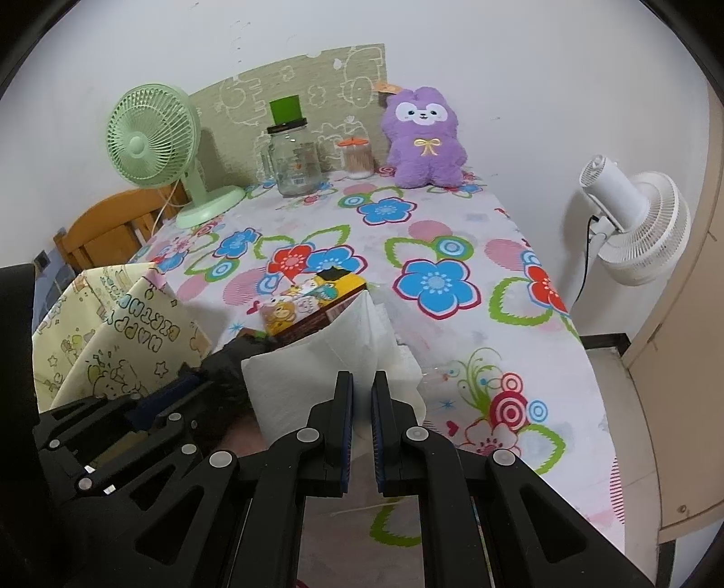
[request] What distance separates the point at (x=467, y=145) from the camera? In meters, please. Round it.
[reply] 0.49 m
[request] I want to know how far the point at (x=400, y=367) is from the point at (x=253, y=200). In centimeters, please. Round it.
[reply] 51 cm
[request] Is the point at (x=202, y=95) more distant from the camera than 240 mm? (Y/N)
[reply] Y
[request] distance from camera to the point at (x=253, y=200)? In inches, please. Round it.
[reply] 20 in
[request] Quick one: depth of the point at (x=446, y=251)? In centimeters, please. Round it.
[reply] 29 cm
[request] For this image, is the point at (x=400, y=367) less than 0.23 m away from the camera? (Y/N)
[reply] Y
